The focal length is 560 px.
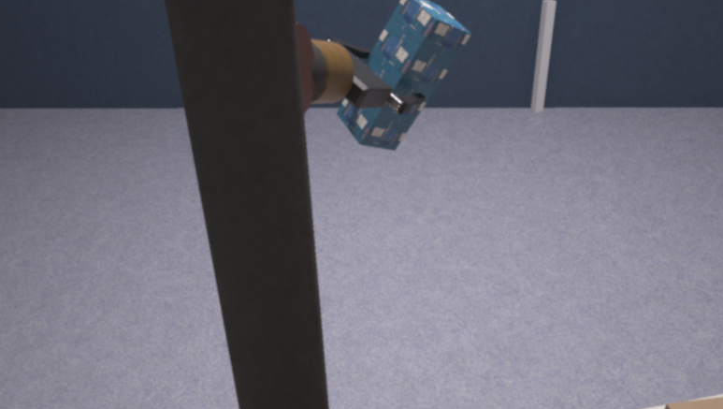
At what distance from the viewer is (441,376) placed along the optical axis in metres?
1.686

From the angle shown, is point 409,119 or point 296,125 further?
point 409,119

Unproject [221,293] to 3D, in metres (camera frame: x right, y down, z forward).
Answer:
(-0.087, 0.055, 0.344)

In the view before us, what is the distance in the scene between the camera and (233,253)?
0.319 meters

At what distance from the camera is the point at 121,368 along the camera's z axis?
1.806 meters

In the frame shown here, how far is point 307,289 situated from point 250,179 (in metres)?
0.087

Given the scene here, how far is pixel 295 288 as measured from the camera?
33.7cm

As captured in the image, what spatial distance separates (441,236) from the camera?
90.19 inches

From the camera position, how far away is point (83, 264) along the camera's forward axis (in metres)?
2.293

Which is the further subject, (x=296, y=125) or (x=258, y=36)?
(x=296, y=125)

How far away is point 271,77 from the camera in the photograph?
28.1 cm

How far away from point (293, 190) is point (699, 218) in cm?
243.4

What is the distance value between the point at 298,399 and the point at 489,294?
5.556 feet

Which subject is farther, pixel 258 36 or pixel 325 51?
pixel 325 51

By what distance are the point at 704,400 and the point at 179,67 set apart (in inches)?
22.09

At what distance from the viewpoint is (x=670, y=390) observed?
5.202ft

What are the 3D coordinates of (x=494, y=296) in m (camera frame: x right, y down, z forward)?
(0.474, 0.327, 1.968)
